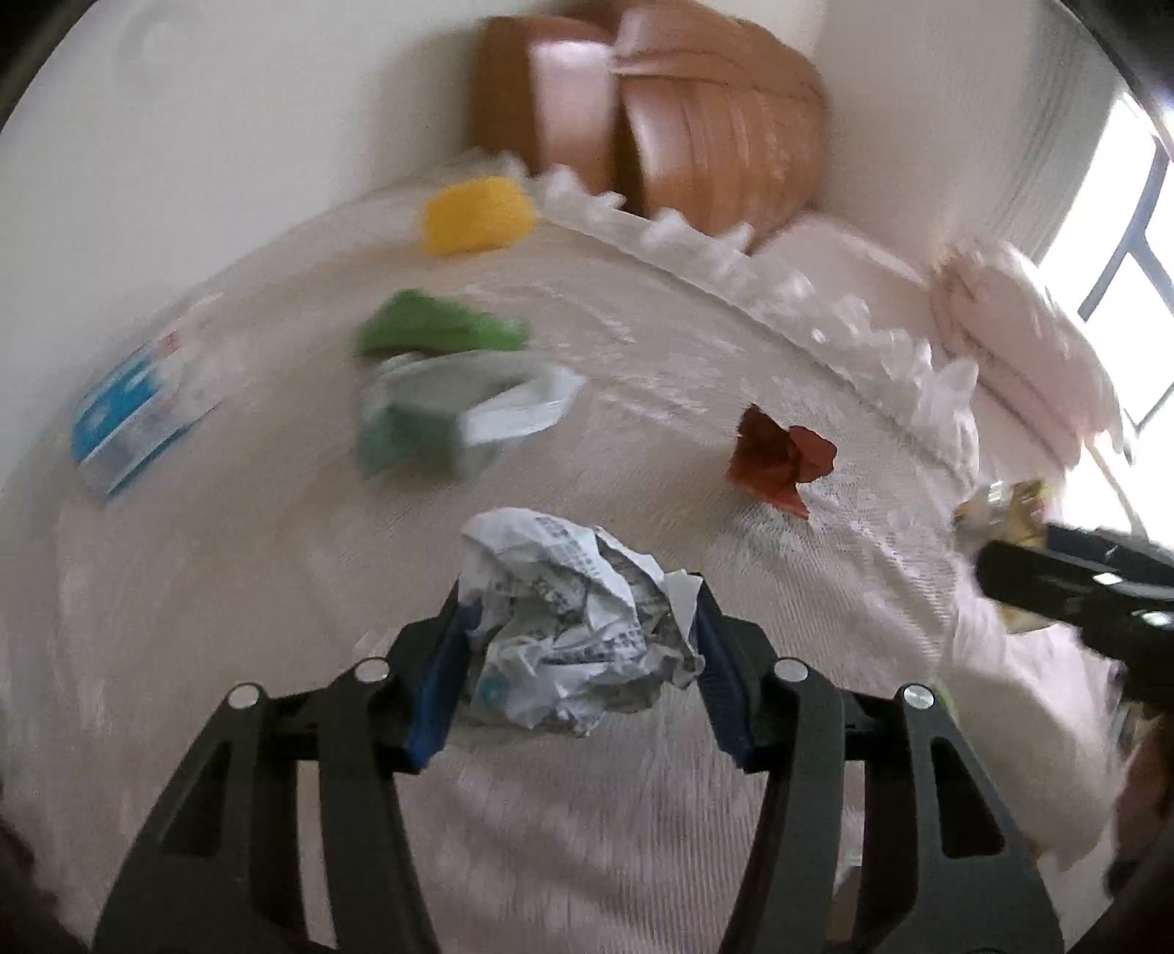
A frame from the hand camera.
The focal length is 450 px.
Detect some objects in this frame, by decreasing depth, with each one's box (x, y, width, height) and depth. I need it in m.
- yellow sponge: [422, 176, 114, 79], 0.269 m
- green object: [357, 289, 173, 67], 0.218 m
- crumpled red paper: [726, 404, 111, 115], 0.184 m

